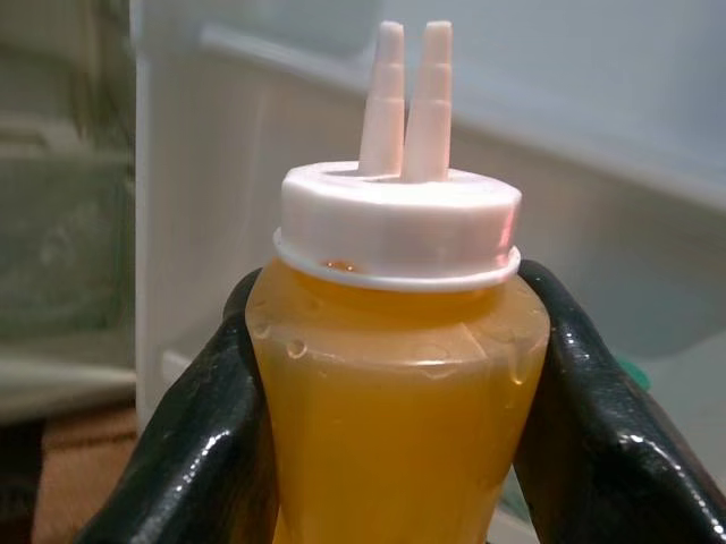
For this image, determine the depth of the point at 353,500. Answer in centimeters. approximately 6.4 cm
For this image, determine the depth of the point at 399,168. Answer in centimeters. approximately 6.6 cm
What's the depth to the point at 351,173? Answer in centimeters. approximately 6.7 cm
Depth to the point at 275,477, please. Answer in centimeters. approximately 6.5 cm
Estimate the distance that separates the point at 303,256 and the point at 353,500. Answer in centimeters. approximately 3.5 cm
